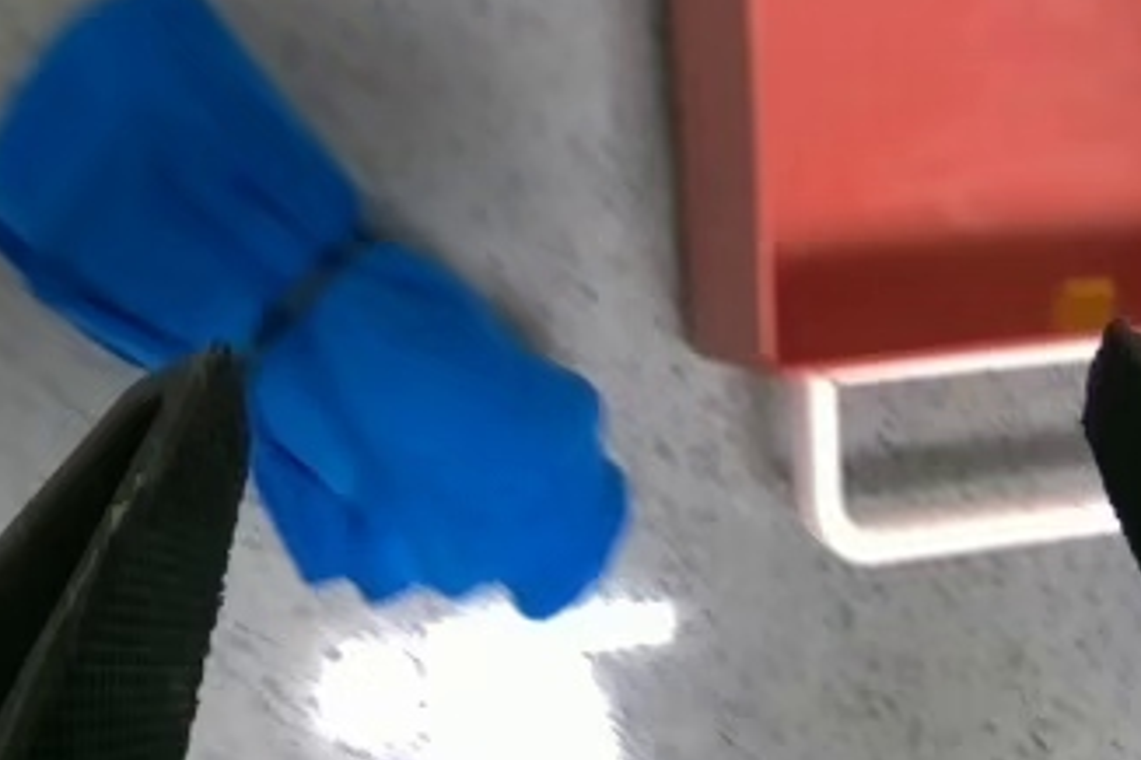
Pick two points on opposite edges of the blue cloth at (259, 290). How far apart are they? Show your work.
Real size ≈ 16.5 cm
Opposite edges: (38, 64), (568, 604)
Apparent size = √((568 - 38)² + (604 - 64)²) = 757 px
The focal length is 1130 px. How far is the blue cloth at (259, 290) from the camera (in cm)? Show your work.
Depth = focal length × real size / apparent size = 1130 × 16.5 / 757 = 24.6 cm
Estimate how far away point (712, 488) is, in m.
0.32
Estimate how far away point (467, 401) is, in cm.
24.4
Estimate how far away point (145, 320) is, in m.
0.24
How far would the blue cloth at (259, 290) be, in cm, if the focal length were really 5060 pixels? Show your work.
Depth = focal length × real size / apparent size = 5060 × 16.5 / 757 = 110.3 cm
